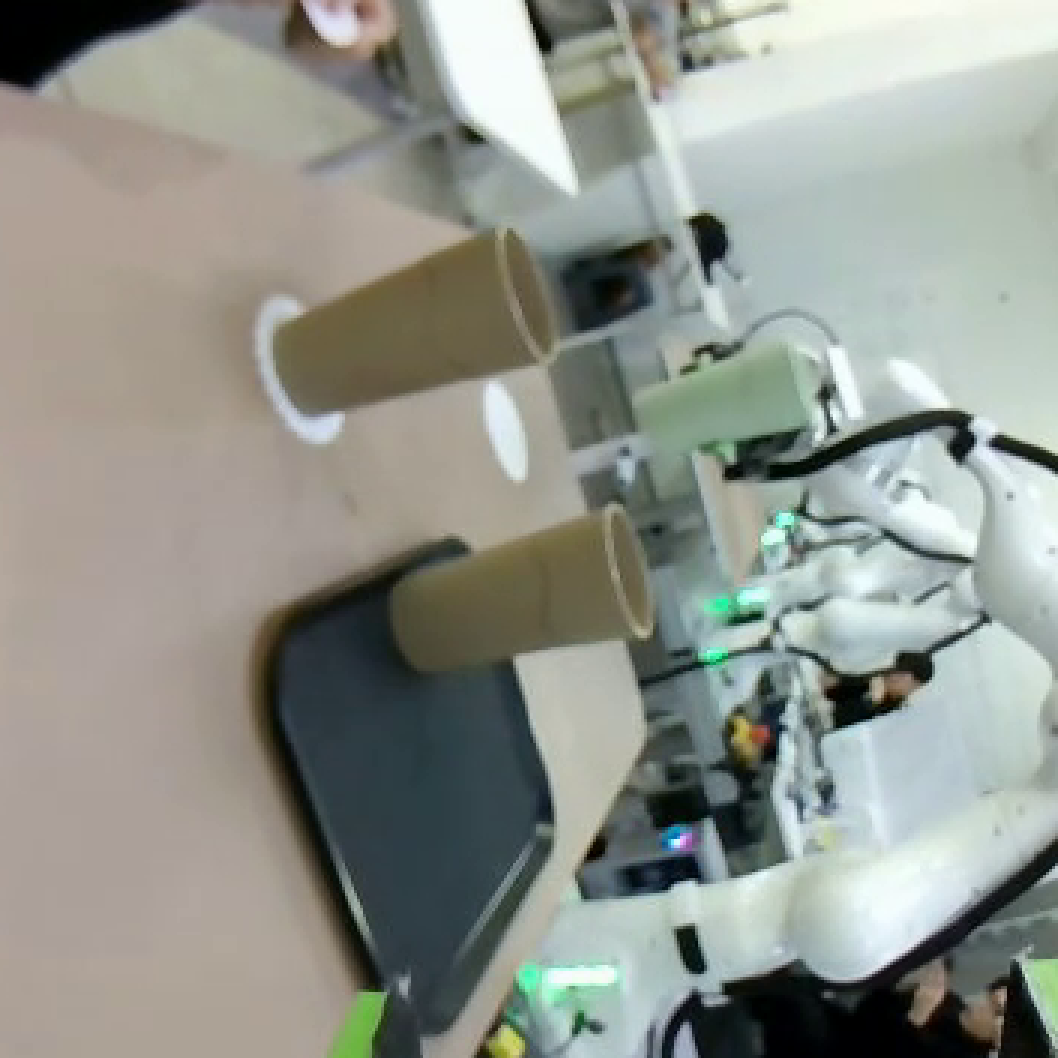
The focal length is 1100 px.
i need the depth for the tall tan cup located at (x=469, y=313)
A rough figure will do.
about 59 centimetres
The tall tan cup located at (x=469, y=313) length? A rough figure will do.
about 17 centimetres
